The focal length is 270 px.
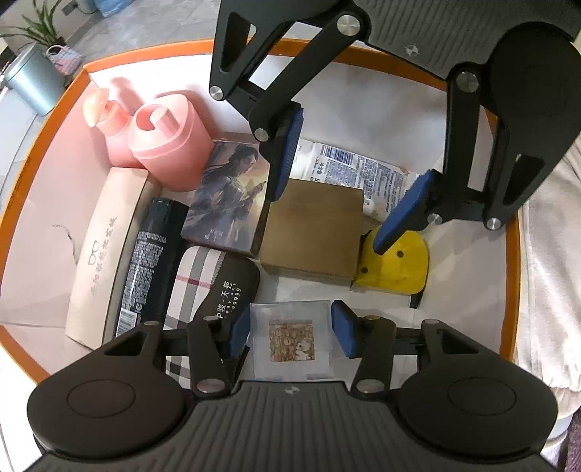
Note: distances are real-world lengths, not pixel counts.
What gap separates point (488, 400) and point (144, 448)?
0.079 m

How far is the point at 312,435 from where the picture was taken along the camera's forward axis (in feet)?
0.150

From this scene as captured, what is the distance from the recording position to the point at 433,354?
0.070 meters

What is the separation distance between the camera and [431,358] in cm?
6.8

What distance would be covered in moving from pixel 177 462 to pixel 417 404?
54 mm

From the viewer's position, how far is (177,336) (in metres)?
0.089

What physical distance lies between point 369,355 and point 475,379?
3.4 centimetres

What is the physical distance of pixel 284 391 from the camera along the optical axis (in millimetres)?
60

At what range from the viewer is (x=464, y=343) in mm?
74

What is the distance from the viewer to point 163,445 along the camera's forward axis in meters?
0.039

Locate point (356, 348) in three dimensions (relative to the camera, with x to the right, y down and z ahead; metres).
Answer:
(0.025, 0.039, 0.098)

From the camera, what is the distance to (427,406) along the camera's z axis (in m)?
0.049

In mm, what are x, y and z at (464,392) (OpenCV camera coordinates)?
(44, 37, 50)

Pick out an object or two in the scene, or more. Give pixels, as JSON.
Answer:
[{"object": "white packet", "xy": [356, 163]}, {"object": "picture card box", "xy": [228, 196]}, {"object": "clear plastic case", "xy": [292, 340]}, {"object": "black tube", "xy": [148, 254]}, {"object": "orange-rimmed white box", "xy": [508, 254]}, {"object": "plaid pouch", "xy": [203, 268]}]
